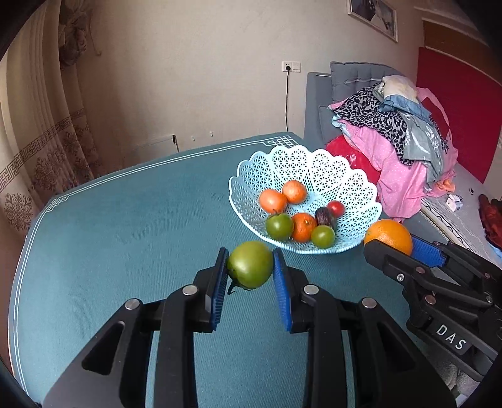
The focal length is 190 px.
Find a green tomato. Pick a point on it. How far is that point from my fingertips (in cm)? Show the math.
Where the fingertips would meet: pixel (248, 256), depth ≈ 13.1 cm
Green tomato: pixel (279, 225), depth ≈ 22.3 cm
Ahead = object depth − fingertip depth = 22.3 − 13.1 = 9.2 cm
Right of the fingertips ≈ 3.7 cm
Down from the fingertips ≈ -1.2 cm
Total distance = √(ahead² + right² + down²) = √(9.2² + 3.7² + (-1.2)²) = 10.0 cm
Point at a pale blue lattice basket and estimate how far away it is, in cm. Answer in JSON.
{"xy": [328, 177], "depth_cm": 32.3}
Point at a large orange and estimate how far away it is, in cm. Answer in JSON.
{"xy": [387, 231], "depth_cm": 11.4}
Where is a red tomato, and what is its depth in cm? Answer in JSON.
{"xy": [335, 206], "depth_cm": 26.7}
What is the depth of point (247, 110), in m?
1.363
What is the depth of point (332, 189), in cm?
31.3
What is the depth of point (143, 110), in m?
1.052
